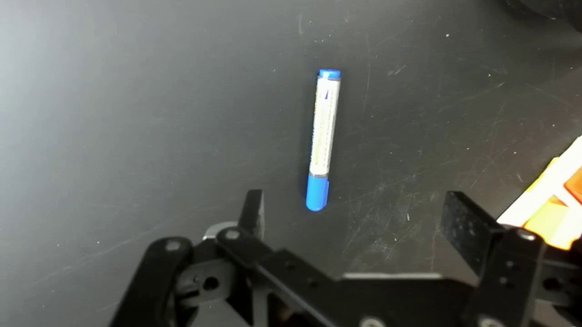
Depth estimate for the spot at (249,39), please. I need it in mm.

approximately 262 mm

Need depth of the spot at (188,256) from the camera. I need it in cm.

approximately 10.4 cm

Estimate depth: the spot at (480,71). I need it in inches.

approximately 12.3 in

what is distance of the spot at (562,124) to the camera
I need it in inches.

approximately 14.1 in

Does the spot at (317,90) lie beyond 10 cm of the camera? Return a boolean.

true

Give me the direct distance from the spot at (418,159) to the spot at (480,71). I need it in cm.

approximately 9.9 cm

